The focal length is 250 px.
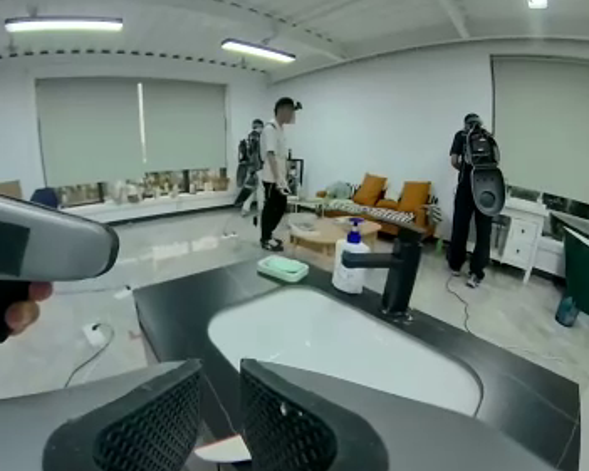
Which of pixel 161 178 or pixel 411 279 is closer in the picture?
pixel 411 279

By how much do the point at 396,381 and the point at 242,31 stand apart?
4.134 m

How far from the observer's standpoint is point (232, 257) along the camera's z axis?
270.7 cm

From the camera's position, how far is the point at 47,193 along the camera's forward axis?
2.541m

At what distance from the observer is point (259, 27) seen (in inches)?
100.31

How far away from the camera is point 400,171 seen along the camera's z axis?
373.4 centimetres

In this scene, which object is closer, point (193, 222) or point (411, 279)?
point (411, 279)

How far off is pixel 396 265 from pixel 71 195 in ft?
14.899

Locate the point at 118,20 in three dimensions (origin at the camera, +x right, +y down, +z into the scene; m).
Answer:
(-1.532, -2.168, 1.635)

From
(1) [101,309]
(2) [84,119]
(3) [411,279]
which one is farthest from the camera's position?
(2) [84,119]

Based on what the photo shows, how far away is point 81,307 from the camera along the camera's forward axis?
141.6 centimetres

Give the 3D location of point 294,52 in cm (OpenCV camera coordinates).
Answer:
(16.1, -300.7, 379.4)

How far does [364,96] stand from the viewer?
150.37 inches

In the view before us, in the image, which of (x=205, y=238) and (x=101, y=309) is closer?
(x=101, y=309)

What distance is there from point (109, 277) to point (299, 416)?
2541 mm

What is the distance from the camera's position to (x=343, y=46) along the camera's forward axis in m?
3.543

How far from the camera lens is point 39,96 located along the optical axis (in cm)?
230.2

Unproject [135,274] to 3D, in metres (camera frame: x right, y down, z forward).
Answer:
(-1.493, 0.378, 2.074)

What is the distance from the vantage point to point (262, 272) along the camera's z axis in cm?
65.0

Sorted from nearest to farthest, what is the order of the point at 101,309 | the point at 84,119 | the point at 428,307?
1. the point at 101,309
2. the point at 428,307
3. the point at 84,119

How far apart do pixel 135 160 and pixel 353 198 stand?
11.983 ft

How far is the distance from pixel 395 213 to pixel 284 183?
1653 millimetres

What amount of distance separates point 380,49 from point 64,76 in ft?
15.549
